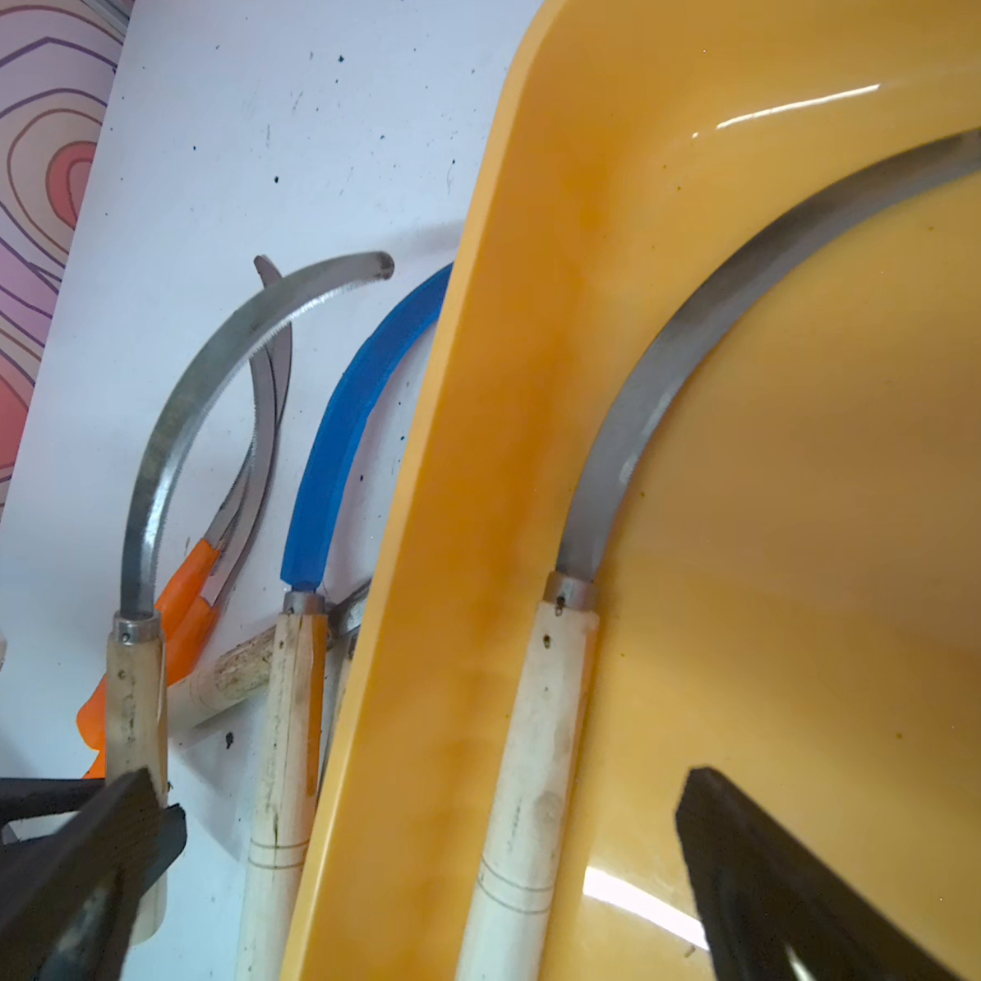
1. Making a collage where they overlap and the real depth order is kept, which of the blue-bladed sickle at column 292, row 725 or the grey blade at column 944, row 161 goes behind?
The blue-bladed sickle.
2. If the picture were rotated 270 degrees clockwise, would the blue-bladed sickle appear above or below the grey blade at column 944, row 161?
Below.
3. Going by the picture, should the blue-bladed sickle be shifted right or left to make it less off-centre?
Right.
4. Taking x to grow rightward, would the offset dx = x_object - x_centre for the yellow tray at column 917, row 582 be positive or negative?
Positive.
5. If a perception system reported the grey blade at column 944, row 161's side relative to the gripper in the camera view without error, which side would it report, right or left?
Right.
6. Suppose a lens blur is added that grows stronger with distance from the camera. Which of the blue blade at column 407, row 321 or the grey blade at column 944, row 161 would be more blurred?
The blue blade.
